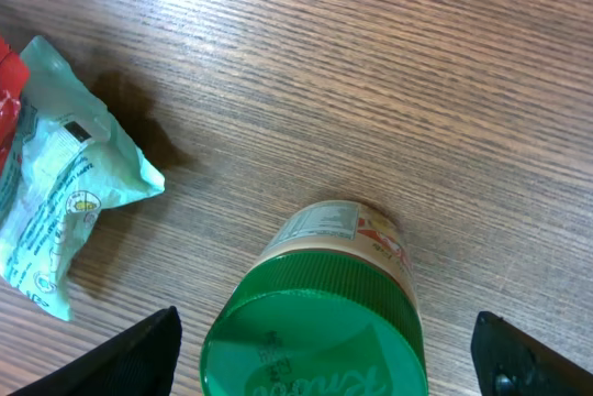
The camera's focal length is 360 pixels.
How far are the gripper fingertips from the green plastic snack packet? 0.121 m.
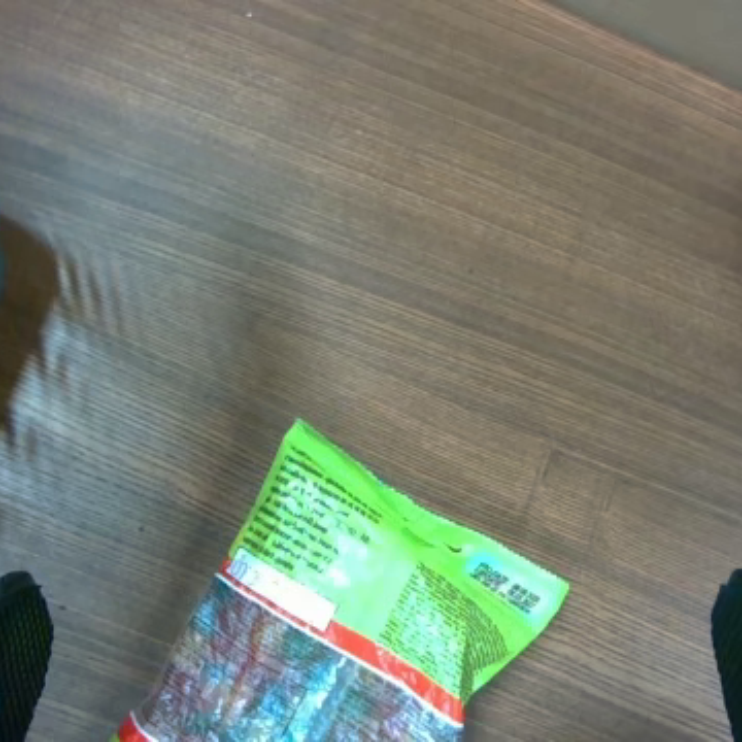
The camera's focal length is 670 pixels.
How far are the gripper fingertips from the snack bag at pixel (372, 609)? 0.185 m.
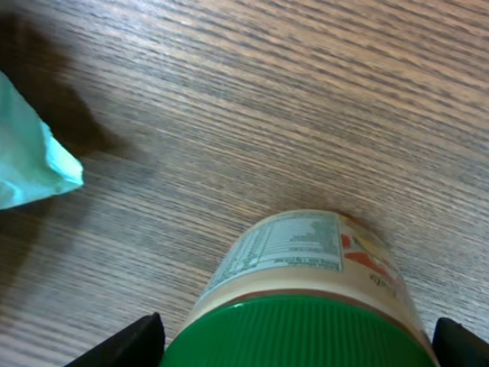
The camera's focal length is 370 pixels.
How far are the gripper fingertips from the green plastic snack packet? 0.093 m.
